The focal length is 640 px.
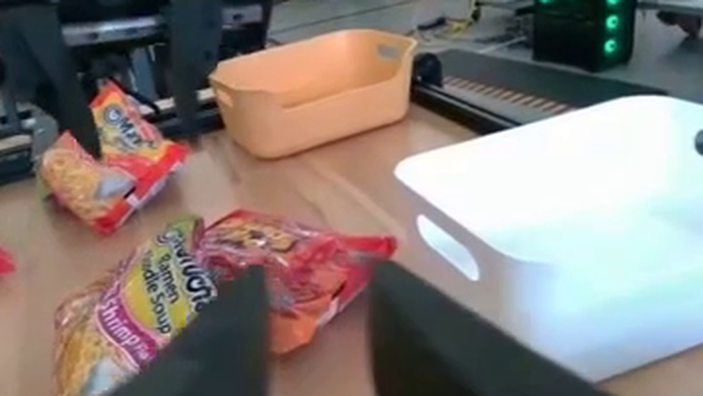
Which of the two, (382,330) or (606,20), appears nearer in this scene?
(382,330)

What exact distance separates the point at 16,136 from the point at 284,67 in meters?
0.349

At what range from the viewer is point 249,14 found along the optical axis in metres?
0.360

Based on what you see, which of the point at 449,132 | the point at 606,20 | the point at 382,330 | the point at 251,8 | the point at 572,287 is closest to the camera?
the point at 382,330

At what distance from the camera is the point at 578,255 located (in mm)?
423

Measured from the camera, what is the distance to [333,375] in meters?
0.344

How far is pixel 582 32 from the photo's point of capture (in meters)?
3.759

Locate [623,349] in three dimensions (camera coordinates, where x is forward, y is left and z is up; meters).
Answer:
(0.326, -0.127, -0.072)

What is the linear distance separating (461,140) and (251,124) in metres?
0.198

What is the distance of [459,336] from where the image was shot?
7.9cm

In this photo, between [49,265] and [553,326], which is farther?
[49,265]

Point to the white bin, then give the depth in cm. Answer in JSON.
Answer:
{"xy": [641, 224], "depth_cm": 44.6}

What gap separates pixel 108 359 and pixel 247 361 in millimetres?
258

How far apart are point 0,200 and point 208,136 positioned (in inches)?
9.11

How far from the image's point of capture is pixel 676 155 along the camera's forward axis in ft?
1.455

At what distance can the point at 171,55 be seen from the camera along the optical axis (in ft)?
1.006

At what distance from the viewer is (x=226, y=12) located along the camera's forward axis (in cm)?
35.2

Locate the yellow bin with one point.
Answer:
(320,89)

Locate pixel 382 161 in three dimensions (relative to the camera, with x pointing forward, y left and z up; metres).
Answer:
(0.592, -0.026, 0.033)
